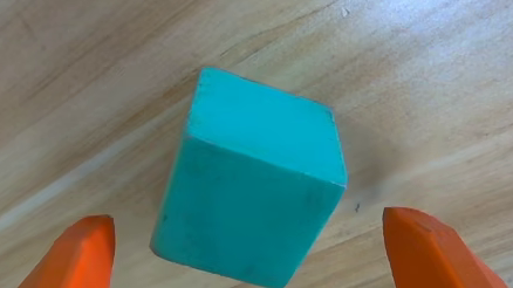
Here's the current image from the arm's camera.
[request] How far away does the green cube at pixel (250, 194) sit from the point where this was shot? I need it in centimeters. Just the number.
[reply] 11.0
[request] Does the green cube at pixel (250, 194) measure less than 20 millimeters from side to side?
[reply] no
